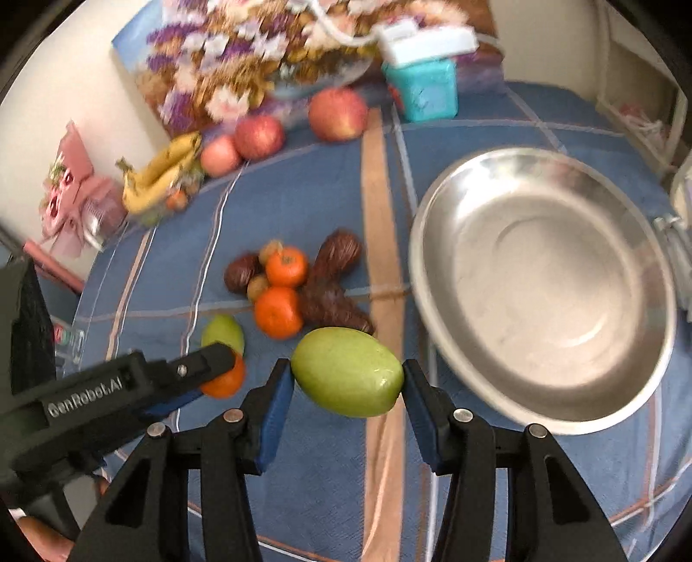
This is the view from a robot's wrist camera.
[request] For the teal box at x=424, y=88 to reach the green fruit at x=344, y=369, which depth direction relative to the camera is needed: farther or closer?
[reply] closer
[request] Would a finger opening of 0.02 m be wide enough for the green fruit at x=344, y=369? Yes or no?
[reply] no
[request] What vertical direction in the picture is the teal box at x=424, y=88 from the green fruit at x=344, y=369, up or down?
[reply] up
